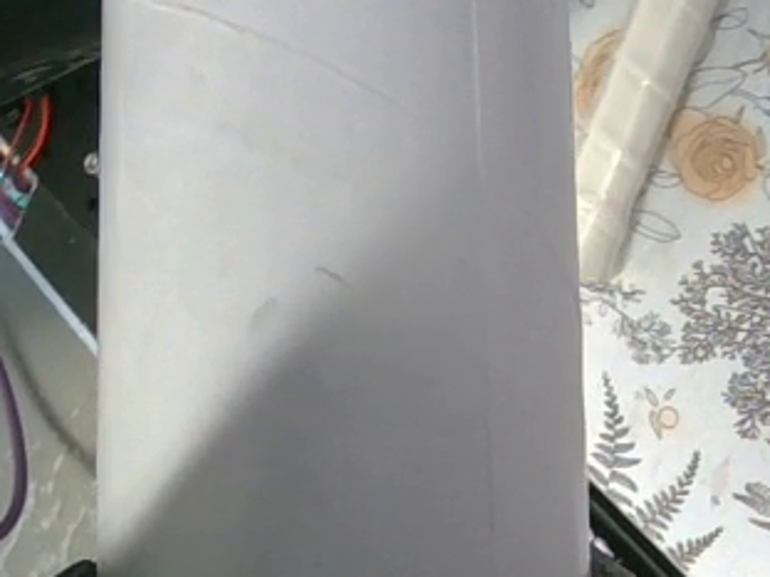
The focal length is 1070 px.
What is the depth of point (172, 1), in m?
0.121
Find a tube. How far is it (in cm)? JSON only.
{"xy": [345, 328], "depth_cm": 11.0}
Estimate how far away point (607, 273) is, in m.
0.374
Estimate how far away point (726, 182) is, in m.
0.359
